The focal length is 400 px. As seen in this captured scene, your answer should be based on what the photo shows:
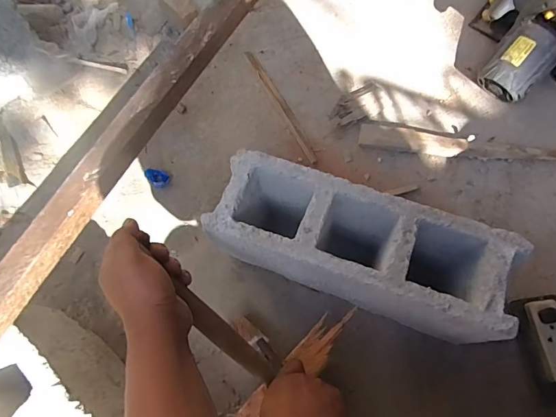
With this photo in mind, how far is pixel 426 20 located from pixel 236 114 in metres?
0.457

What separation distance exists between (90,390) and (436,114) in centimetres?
70.4

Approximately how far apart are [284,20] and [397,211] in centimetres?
56.6

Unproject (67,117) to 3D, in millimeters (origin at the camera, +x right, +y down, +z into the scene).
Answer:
(-384, -167, 748)

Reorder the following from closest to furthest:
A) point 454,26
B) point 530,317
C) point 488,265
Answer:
point 488,265, point 530,317, point 454,26

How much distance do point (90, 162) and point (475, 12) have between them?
803 mm

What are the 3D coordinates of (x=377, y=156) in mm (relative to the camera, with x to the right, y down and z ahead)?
(183, -95, 719)

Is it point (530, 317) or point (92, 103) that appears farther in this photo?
point (92, 103)

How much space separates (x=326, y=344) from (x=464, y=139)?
0.442m

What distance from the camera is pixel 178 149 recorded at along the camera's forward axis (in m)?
0.754

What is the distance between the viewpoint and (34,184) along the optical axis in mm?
708

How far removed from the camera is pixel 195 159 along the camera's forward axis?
0.746 m

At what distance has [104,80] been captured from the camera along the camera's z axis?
2.555ft

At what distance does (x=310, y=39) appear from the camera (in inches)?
32.76

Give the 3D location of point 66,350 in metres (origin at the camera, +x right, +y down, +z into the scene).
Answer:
(-0.269, 0.180, 0.520)

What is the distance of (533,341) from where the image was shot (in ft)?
1.873

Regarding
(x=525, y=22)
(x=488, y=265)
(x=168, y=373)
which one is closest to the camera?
(x=168, y=373)

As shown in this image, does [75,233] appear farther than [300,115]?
No

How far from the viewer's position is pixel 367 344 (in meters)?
0.606

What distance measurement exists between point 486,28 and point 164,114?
660 millimetres

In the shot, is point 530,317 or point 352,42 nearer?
point 530,317

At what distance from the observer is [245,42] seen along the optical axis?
838 millimetres

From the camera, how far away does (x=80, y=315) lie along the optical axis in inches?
26.15
